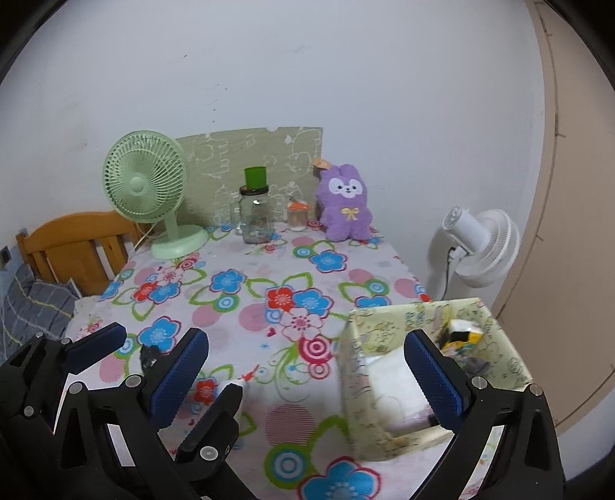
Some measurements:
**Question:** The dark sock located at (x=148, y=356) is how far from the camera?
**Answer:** Around 25.7 centimetres

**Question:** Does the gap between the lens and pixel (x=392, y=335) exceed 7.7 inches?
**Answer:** Yes

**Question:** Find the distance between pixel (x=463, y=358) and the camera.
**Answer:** Around 23.7 centimetres

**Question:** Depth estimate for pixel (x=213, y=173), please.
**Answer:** Around 61.2 centimetres

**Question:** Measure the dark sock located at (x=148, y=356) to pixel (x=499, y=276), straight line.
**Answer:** Around 86.2 centimetres

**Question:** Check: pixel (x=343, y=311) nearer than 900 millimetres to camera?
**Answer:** Yes

